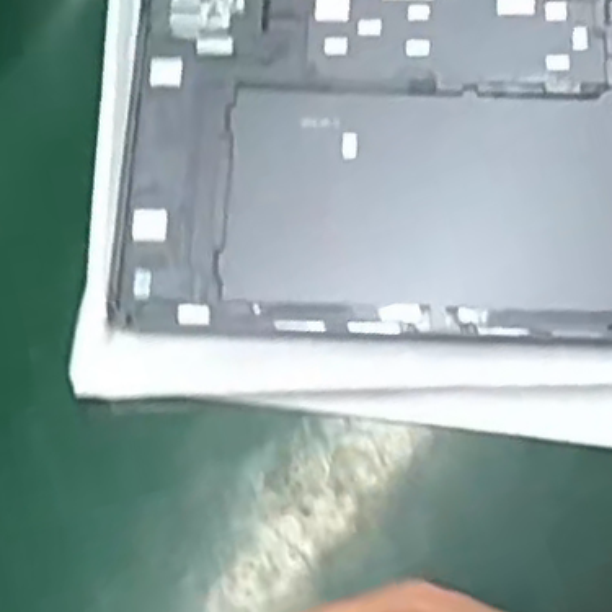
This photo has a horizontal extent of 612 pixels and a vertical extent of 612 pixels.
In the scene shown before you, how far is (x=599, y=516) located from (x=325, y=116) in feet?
0.629

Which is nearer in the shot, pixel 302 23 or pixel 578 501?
pixel 578 501

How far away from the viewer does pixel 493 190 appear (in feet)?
1.341

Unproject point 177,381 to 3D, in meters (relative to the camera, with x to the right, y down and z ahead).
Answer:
(-0.049, 0.028, 0.402)

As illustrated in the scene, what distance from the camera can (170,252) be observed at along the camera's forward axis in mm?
412

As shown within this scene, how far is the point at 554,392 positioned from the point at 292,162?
5.46 inches

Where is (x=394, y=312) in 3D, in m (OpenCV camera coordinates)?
(0.034, 0.002, 0.393)

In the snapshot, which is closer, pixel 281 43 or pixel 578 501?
pixel 578 501

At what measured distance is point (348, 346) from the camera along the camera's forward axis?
398mm

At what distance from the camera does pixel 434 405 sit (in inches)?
15.54

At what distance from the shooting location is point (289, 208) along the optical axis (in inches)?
16.22

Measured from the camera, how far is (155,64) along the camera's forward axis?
431 mm

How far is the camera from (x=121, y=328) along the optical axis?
40.5 cm

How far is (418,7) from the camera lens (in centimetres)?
42.9

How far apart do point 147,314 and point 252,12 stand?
0.448ft

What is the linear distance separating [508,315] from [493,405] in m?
0.035

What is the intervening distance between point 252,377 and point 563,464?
0.405ft

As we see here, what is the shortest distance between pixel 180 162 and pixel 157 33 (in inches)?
2.33

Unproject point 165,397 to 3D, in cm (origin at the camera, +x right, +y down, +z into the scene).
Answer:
(-5.3, 3.5, 40.3)

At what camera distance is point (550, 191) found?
0.405m

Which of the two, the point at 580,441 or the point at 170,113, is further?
the point at 170,113
